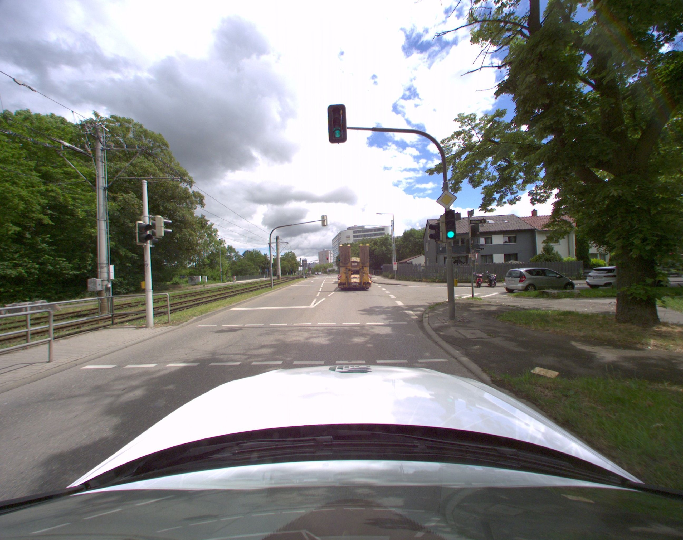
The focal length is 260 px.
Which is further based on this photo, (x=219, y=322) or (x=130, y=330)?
(x=219, y=322)

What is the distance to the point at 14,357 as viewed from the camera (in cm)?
468

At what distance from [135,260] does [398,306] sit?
2751cm

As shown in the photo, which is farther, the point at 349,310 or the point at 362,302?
the point at 362,302

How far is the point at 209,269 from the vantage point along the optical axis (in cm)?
4957

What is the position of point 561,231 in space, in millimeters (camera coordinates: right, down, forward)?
(7249, -1221, 8607)

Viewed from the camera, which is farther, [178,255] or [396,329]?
[178,255]

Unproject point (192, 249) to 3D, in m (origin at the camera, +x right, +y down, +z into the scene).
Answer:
(-18.88, -2.37, 31.36)

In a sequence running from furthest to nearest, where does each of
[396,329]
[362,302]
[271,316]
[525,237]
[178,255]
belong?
[525,237] > [178,255] > [362,302] > [271,316] > [396,329]

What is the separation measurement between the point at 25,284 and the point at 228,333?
2326 cm

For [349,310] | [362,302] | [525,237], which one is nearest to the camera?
[349,310]

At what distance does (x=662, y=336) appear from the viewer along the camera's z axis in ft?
14.5

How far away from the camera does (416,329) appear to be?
21.6 feet

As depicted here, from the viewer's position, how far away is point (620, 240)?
17.1ft

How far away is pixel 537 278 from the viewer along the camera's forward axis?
602 inches

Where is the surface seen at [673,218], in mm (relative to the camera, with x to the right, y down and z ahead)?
(5982, -894, 4669)

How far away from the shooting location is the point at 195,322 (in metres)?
7.93

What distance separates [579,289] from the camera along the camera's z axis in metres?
11.8

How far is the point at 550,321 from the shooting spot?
6068 mm

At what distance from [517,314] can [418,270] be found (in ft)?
72.7

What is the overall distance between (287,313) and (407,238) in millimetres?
48632

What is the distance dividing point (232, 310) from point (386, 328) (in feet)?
22.0

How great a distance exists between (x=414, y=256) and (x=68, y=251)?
46.0 m
